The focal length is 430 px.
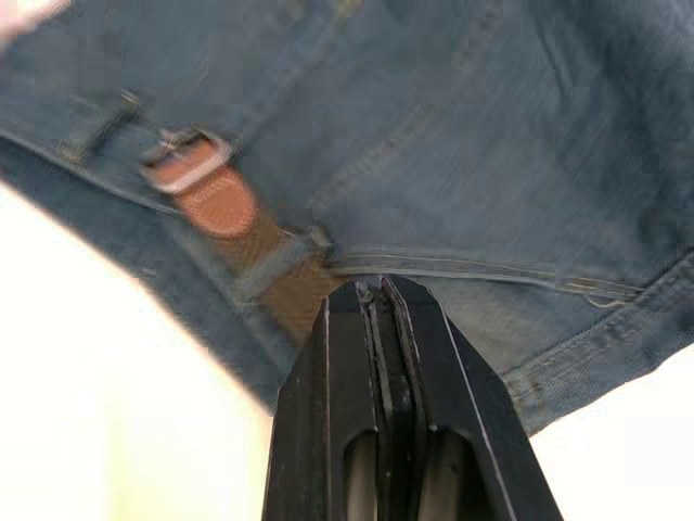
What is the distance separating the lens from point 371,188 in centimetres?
18.0

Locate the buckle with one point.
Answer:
(188, 163)

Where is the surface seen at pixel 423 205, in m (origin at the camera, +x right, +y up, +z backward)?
(0.032, 0.021, -0.178)

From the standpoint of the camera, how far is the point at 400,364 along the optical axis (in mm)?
65

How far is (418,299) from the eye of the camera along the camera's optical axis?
0.08m

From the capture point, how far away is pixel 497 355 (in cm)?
16.5

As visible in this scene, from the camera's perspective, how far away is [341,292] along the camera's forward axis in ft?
0.26

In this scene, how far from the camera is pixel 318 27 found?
207 millimetres

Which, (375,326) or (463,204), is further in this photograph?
(463,204)

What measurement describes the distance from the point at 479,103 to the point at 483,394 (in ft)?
0.53

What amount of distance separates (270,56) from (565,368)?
192 mm

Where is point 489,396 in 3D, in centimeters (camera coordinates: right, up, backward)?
(2.1, -2.0, -6.1)

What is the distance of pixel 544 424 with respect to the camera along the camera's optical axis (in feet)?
0.53

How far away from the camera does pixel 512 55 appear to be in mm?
191

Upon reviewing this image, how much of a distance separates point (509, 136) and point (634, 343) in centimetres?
9.9

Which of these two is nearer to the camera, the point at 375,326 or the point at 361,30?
the point at 375,326

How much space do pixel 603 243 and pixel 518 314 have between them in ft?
0.15
